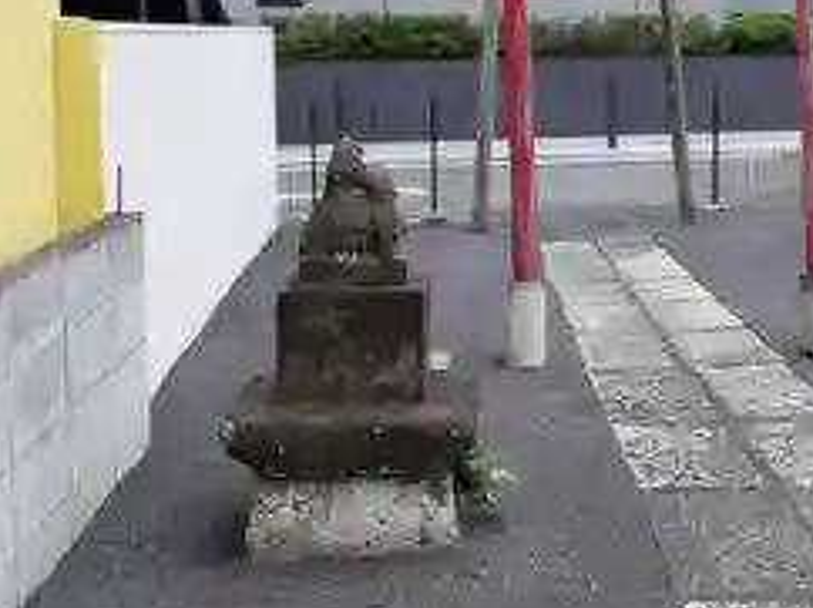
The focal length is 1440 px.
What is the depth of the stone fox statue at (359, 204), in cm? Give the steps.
Endpoints: (347, 136), (347, 257)
Physical span ≈ 33.3 cm
Span in the image = 257 − 136 = 121 px
Distance = focal length × physical span ÷ span in the image = 1440 × 33.3 ÷ 121 = 396.3 cm
